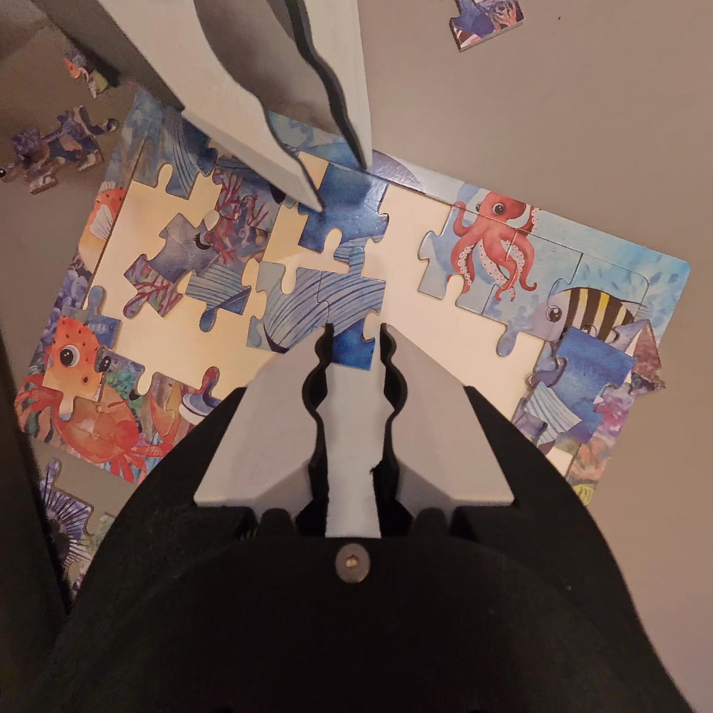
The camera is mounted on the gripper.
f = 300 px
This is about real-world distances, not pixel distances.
[request] The spot at (115, 359) to the spot at (552, 188), how far?
[reply] around 250 millimeters
[request] Which is further off, the spot at (552, 188) or the spot at (642, 680)?
[reply] the spot at (552, 188)
[request] What depth does the camera see the spot at (674, 341) at?
[reply] around 146 millimeters
[request] How much distance lies between the spot at (674, 341) and the spot at (642, 680), point to point?
[reply] around 164 millimeters
[request] Tell me by how much the spot at (467, 91) is farther from the camera than the spot at (328, 86).
[reply] around 35 millimeters
[request] How far off is the spot at (467, 91) from the spot at (629, 364)?
[reply] around 160 millimeters
[request] Checking: how far is the spot at (629, 364) from my camera right now?
[reply] around 146 millimeters
